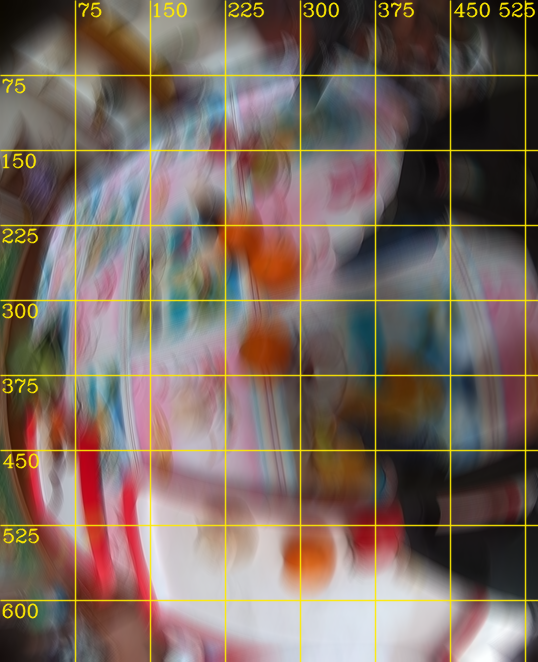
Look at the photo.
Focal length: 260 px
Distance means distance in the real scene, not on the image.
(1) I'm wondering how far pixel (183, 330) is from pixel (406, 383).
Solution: 6.9 inches.
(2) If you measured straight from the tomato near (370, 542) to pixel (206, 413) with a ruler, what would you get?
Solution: 5.5 inches.
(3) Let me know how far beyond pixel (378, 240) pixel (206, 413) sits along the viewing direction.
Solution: 3.8 inches.
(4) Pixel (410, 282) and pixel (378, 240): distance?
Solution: 3.4 inches.
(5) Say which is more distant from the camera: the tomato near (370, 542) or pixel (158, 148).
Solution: Pixel (158, 148).
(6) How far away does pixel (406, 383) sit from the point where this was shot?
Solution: 5.5 inches.
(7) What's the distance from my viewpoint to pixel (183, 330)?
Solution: 8.2 inches.
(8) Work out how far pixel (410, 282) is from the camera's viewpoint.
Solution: 5.8 inches.
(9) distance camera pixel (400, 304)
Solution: 5.8 inches.
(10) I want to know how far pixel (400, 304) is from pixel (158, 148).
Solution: 17.5 inches.
